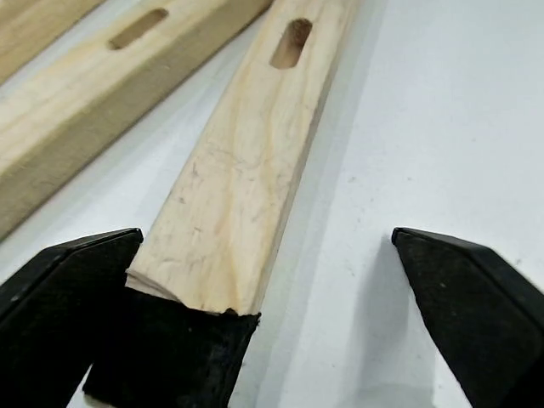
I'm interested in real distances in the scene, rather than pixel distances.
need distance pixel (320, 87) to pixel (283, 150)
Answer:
approx. 3.3 cm
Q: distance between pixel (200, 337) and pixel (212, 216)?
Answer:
approx. 3.4 cm
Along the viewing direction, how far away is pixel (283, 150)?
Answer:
approx. 8.9 cm
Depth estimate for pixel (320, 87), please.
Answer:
approx. 10.0 cm
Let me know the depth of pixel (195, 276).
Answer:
approx. 7.3 cm
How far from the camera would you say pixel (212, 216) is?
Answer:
approx. 8.0 cm
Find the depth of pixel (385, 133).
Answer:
approx. 12.3 cm
